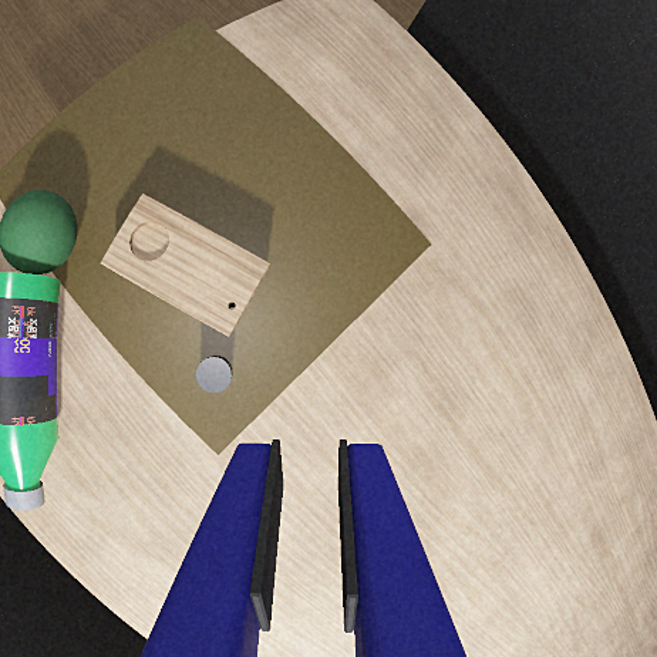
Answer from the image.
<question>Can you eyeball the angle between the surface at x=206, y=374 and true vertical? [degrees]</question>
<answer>around 90°</answer>
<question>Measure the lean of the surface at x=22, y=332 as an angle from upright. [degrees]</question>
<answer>around 50°</answer>
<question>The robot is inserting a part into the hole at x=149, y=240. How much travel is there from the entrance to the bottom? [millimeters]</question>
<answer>around 5mm</answer>
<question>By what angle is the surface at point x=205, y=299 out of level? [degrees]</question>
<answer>around 0°</answer>
